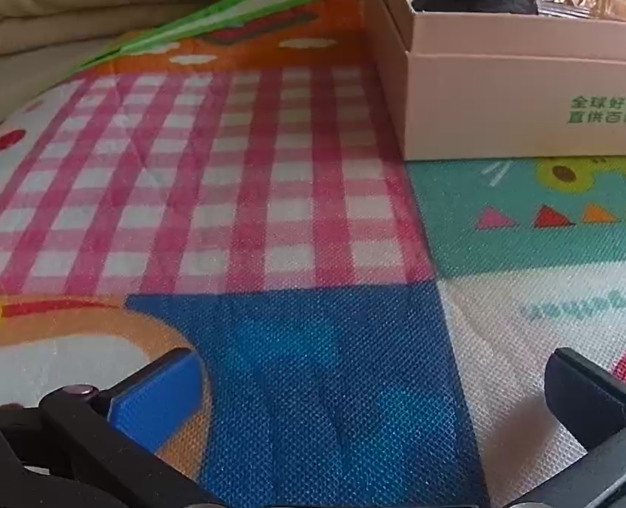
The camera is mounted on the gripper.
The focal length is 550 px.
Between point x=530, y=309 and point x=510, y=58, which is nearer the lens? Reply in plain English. Looking at point x=510, y=58 and point x=530, y=309, the camera sits closer to point x=530, y=309.
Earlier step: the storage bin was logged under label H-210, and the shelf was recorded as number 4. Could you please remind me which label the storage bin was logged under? Label H-210.
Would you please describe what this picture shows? A gripper with two dark jaws is held over a colourful patchwork-patterned cloth, with a pale pink box standing at the upper right.
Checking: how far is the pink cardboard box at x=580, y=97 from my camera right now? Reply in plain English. The distance between the camera and the pink cardboard box at x=580, y=97 comes out to 21.7 cm.
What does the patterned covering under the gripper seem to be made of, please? It seems to be made of woven fabric.
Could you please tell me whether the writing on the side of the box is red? No, the writing is green.
